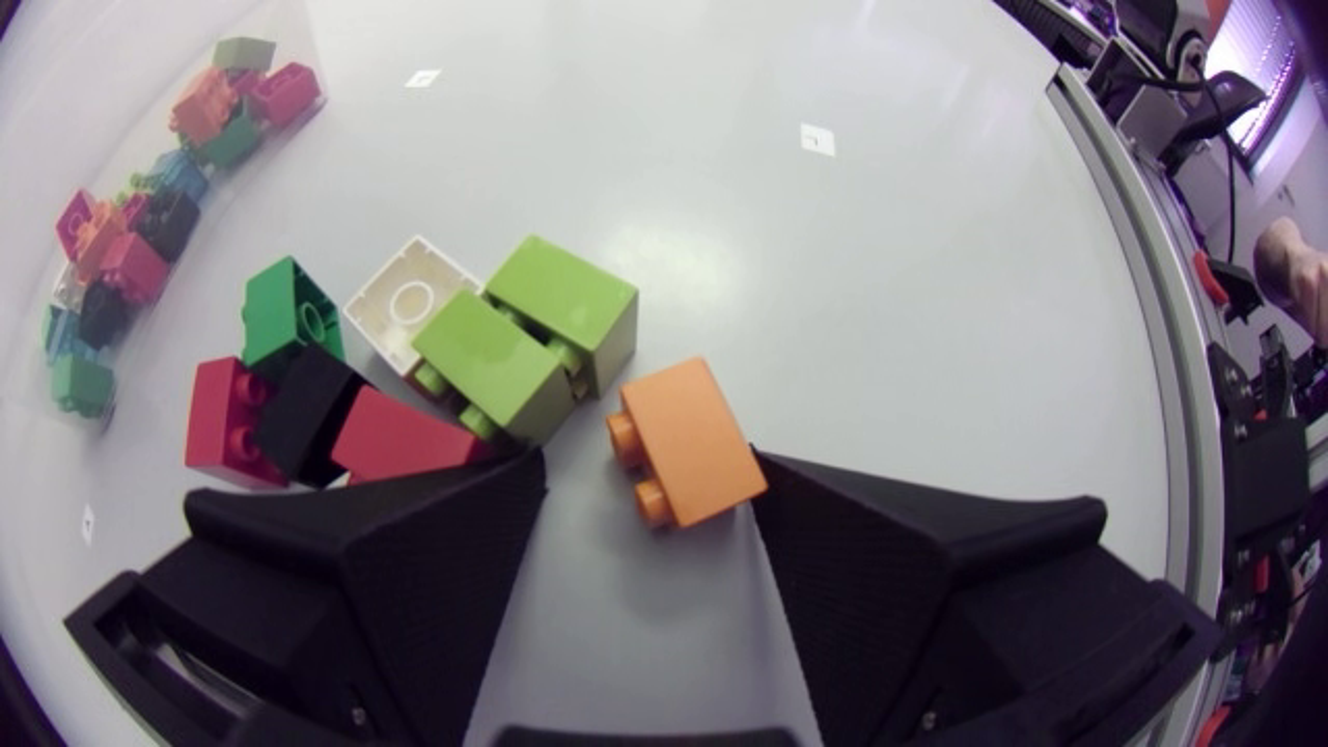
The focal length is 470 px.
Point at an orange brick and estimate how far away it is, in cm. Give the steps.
Pixel: (692, 434)
Edge pixels: (648, 376), (712, 516)
Span in pixels = sqrt((712 - 648)^2 + (516 - 376)^2) = 154 px
Actual span: about 3.2 cm
Depth = focal length * actual span / span in pixels = 470 * 3.2 / 154 = 9.8 cm
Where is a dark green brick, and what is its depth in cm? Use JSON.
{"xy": [291, 312], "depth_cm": 10.0}
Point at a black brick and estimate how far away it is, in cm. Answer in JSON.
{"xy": [312, 395], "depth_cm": 9.0}
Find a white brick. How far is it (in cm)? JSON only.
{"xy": [405, 281], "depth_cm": 11.6}
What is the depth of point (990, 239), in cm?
16.2
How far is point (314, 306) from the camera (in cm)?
12.5
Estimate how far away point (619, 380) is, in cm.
12.9
